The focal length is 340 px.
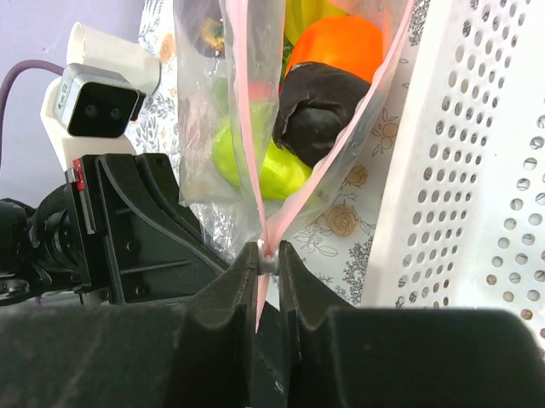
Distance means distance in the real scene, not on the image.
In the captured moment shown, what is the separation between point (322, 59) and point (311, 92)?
0.138 ft

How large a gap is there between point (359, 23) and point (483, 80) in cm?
8.7

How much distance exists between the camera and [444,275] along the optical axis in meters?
0.202

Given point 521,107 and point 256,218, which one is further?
point 521,107

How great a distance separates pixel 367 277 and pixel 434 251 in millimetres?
50

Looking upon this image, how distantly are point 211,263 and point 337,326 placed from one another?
15.4 centimetres

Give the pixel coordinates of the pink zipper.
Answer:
(255,170)

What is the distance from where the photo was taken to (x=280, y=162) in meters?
0.214

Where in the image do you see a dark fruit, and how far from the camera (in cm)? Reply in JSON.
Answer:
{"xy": [317, 104], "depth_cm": 18.4}

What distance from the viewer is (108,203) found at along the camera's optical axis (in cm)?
19.7

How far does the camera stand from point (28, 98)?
21.51 inches

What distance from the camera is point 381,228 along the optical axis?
164 millimetres

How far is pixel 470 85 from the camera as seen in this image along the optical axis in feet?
0.555

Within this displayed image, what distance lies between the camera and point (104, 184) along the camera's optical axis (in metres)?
0.197

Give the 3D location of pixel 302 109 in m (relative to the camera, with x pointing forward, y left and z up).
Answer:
(0.188, -0.017, 0.055)

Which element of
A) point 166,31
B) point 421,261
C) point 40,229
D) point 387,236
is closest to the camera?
point 387,236

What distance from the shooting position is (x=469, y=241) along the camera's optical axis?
206 millimetres

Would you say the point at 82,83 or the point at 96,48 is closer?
the point at 82,83

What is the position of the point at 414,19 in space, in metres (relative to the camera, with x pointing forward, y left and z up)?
(0.239, -0.102, 0.136)
